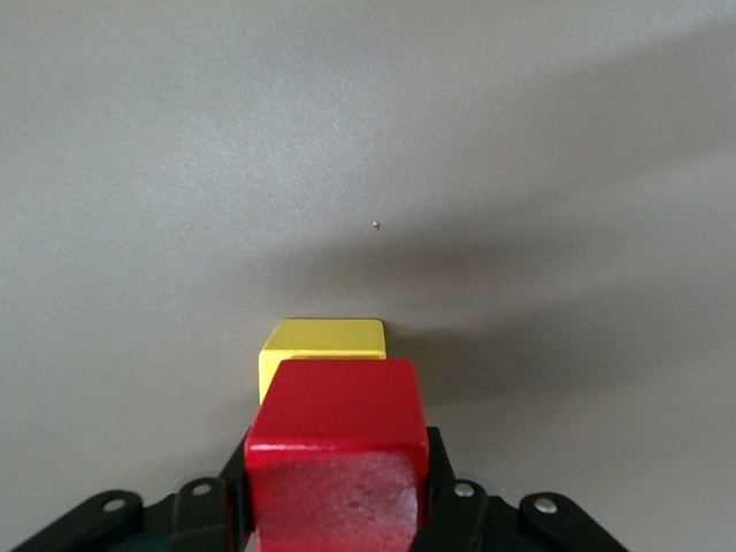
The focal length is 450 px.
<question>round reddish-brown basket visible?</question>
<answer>no</answer>
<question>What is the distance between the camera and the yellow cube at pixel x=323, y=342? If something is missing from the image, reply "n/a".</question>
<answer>18 cm</answer>
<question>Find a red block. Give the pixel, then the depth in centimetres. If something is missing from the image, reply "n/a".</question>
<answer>x=334, y=427, 12 cm</answer>
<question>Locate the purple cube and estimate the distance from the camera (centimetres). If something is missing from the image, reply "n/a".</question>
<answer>n/a</answer>
